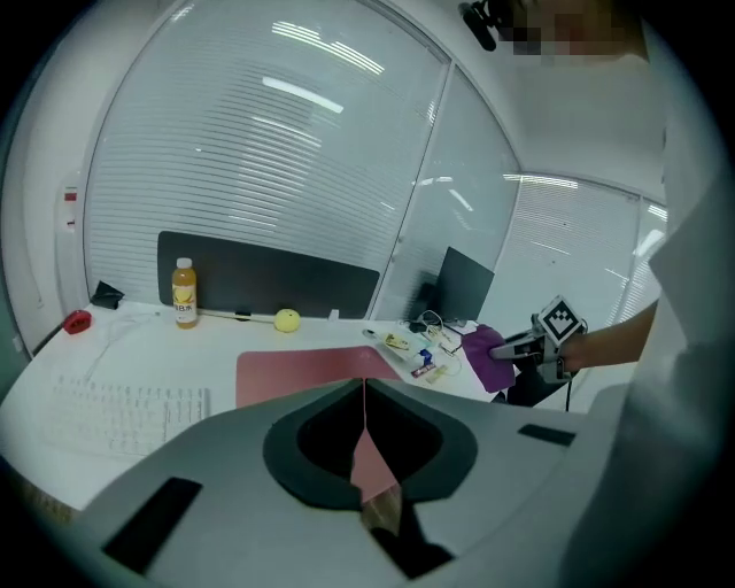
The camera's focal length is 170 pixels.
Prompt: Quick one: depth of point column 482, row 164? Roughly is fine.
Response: 85 centimetres

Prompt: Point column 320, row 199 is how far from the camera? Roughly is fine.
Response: 53 centimetres

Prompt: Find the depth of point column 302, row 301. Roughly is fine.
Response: 61 centimetres

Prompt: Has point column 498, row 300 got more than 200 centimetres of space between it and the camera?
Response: No

